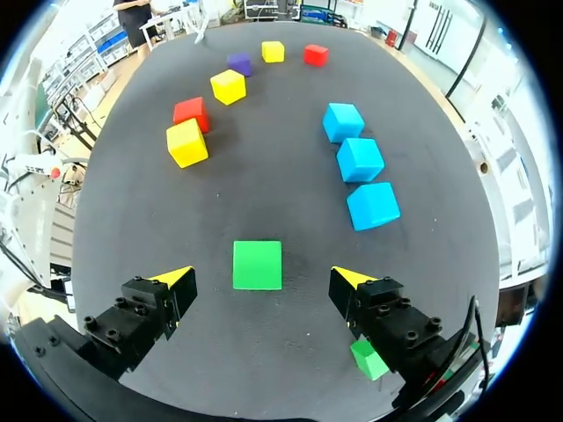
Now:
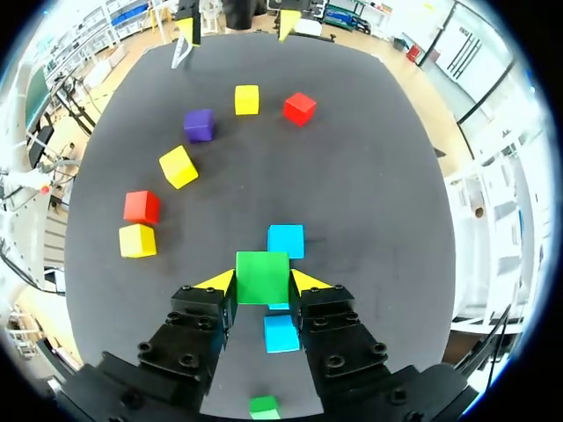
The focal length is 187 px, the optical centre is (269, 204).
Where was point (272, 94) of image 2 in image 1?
[291, 50]
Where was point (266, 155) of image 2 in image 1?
[301, 81]
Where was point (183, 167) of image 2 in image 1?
[236, 79]
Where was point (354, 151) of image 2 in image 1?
[367, 82]
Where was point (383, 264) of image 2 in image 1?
[423, 156]
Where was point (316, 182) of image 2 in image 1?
[347, 96]
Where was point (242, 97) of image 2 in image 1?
[269, 48]
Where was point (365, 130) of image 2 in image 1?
[369, 72]
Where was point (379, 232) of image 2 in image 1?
[409, 132]
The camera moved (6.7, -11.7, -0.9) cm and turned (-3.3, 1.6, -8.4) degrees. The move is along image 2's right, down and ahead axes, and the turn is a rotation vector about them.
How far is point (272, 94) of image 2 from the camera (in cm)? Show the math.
In image 1: (291, 50)
Lens distortion: too large to triangulate
Depth ~ 24.9 cm
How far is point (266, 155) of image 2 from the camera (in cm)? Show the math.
In image 1: (301, 81)
Lens distortion: too large to triangulate
Depth ~ 21.7 cm
